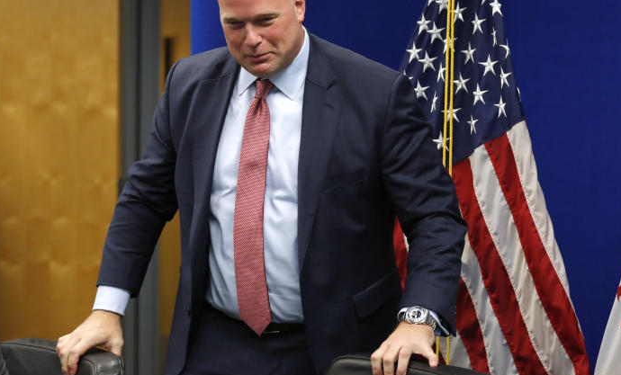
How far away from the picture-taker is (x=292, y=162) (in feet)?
13.4

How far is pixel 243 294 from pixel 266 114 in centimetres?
38

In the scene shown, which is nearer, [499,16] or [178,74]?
[178,74]

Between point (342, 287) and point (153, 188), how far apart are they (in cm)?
55

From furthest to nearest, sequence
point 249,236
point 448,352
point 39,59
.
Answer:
point 39,59 > point 448,352 > point 249,236

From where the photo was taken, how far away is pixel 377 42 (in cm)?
663

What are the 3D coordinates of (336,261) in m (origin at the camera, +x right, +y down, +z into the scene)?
(0.05, 0.14, 4.03)

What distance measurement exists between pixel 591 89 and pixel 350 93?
2.49 metres

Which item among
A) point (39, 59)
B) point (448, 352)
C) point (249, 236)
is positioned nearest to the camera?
point (249, 236)

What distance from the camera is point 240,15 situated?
12.6 ft

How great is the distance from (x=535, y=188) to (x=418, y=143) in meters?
1.93

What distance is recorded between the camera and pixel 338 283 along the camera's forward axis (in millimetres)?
4047

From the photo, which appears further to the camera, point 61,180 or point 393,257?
point 61,180

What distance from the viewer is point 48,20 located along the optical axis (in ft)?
27.9

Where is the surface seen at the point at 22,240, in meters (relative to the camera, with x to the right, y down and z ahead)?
(-1.22, 0.23, 8.67)

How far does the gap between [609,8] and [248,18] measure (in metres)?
2.78

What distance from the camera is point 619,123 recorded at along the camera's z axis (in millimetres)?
6441

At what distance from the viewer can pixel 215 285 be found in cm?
417

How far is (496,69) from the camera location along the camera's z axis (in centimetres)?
599

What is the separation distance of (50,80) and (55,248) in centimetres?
71

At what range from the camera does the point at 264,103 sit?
415cm

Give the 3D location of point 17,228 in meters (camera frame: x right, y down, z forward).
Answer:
(-1.24, 0.18, 8.67)

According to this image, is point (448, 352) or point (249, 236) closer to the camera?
point (249, 236)
